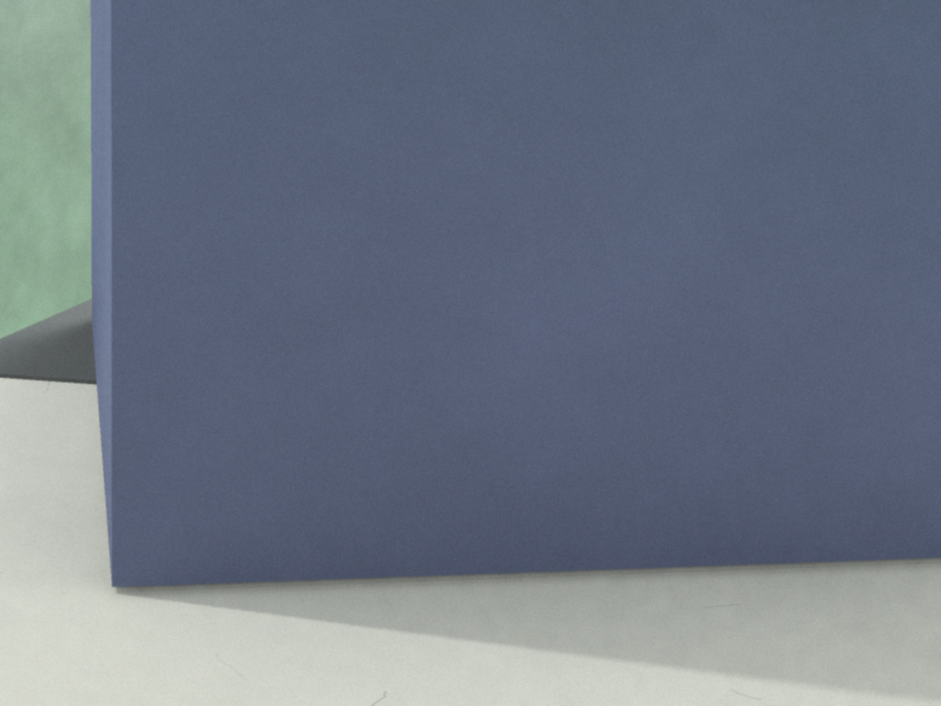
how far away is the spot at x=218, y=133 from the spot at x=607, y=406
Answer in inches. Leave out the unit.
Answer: 5.0
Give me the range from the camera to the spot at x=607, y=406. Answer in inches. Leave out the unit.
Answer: 18.3
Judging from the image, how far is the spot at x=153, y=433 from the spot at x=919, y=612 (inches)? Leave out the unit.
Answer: 8.0
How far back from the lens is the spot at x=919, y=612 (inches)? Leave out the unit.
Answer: 17.9
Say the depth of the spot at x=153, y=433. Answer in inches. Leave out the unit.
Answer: 17.3
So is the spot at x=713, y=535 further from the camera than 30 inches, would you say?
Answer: no
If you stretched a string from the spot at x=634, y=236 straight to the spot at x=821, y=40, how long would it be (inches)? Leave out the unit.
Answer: 2.8
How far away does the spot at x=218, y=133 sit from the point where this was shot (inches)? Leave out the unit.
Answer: 16.9
